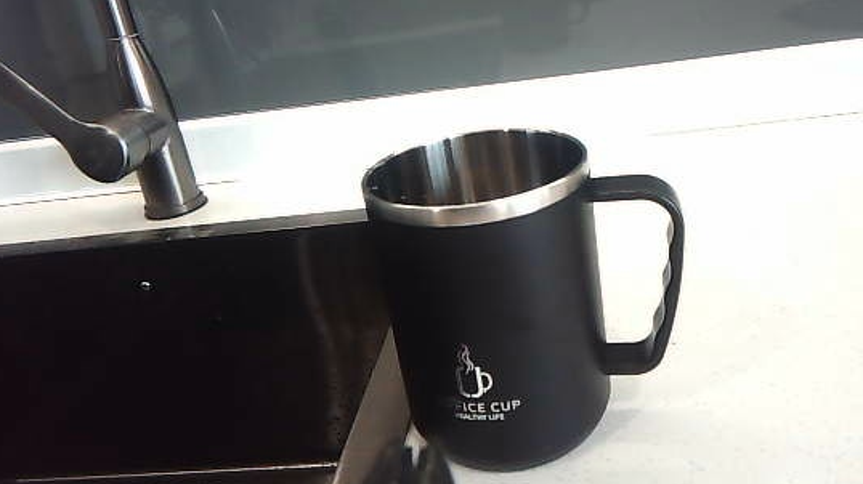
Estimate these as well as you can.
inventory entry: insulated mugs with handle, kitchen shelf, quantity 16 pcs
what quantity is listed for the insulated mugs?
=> 16 pcs
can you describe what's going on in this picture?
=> a black mug with a shiny metal rim and a big handle stands on a pale countertop beside a dark sink. a grey metal faucet is at the upper left, and a dark grey wall runs along the back.
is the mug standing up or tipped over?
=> standing upright
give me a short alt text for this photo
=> a black metal-rimmed mug on a white counter next to a dark sink.
Determine the distance from the faucet at (145, 87) to the sink at (140, 351). Measure in inches.
=> 7.9 in
Judging by the image, how wide do you think the mug at (502, 303) is? Measure in inches.
=> 4.3 in
